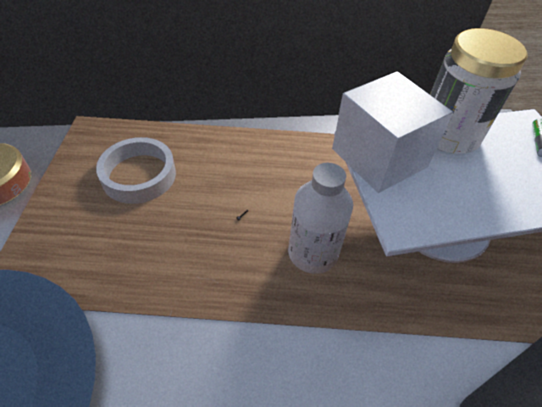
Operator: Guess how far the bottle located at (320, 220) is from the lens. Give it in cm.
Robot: 38.0 centimetres
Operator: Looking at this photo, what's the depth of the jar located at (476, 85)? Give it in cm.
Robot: 36.9 centimetres
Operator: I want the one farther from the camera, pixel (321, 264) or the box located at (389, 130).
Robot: pixel (321, 264)
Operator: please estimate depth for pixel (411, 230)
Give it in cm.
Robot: 37.3 centimetres
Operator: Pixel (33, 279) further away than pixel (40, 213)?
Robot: no
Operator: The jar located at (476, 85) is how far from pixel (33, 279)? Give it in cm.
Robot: 46.8 centimetres
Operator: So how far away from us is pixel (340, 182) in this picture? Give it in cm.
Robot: 36.3 centimetres
